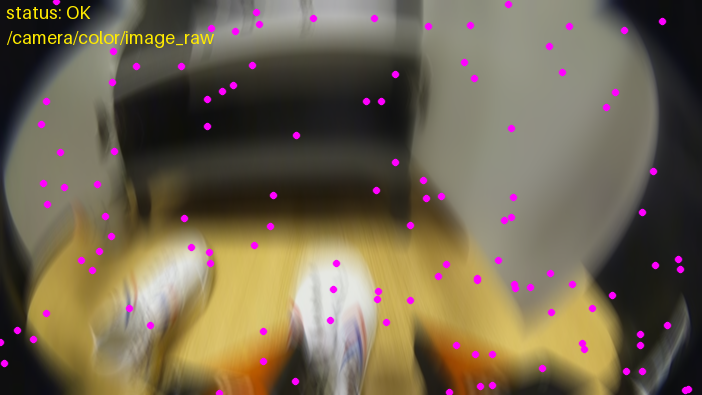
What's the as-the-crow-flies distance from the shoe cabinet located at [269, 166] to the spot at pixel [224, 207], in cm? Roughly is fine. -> 20 cm
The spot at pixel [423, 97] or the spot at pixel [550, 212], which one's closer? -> the spot at pixel [550, 212]
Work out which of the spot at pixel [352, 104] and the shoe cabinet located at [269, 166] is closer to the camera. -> the shoe cabinet located at [269, 166]
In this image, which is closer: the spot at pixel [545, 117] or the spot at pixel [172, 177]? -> the spot at pixel [545, 117]
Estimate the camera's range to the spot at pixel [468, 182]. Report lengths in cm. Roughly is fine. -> 17 cm
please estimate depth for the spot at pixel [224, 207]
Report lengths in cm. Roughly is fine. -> 42 cm
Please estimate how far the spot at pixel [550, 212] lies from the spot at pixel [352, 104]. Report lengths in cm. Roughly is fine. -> 51 cm
